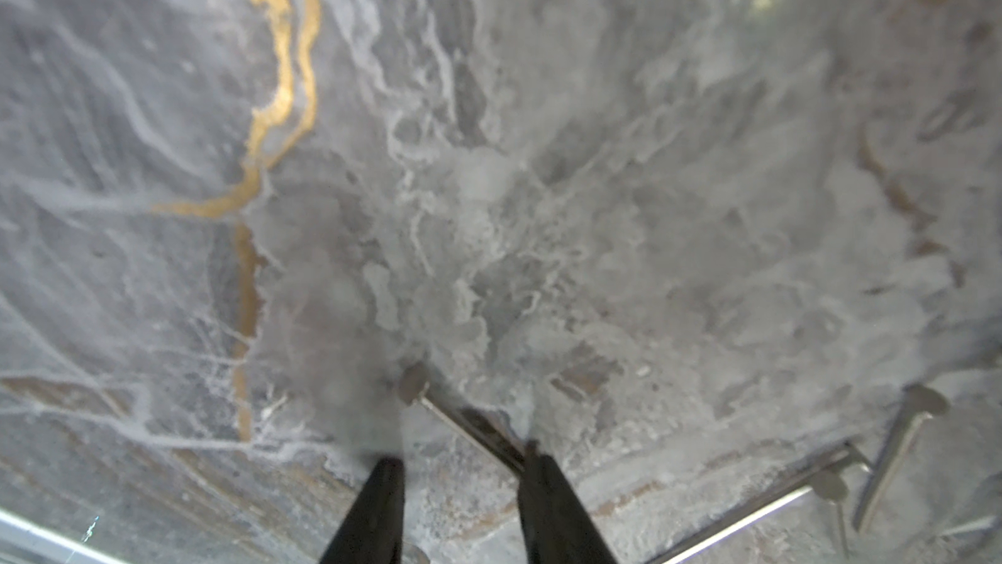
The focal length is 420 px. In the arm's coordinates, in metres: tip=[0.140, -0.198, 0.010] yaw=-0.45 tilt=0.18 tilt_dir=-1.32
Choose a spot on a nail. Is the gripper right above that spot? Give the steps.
Nail: pixel (925, 405)
Going straight down, the gripper lands at: (465, 460)
Error right in the image ≈ 0.112 m
Error up in the image ≈ 0.004 m
Image right, in the arm's axes = (cos(yaw), sin(yaw)) = (cos(-0.45), sin(-0.45)) = (0.900, -0.435)
Image up, in the arm's axes = (-sin(yaw), cos(yaw)) = (0.435, 0.900)
Move = error right × image right + error up × image up = 0.112 × (0.900, -0.435) + 0.004 × (0.435, 0.900) = (0.103, -0.045) m
Goal = tip + move = (0.140, -0.198) + (0.103, -0.045) = (0.243, -0.243) m
Distance to move = √(0.103² + (-0.045)²) = 0.112 m
Lined up (within 0.02 m)? 0.112 ≥ 0.02, so no
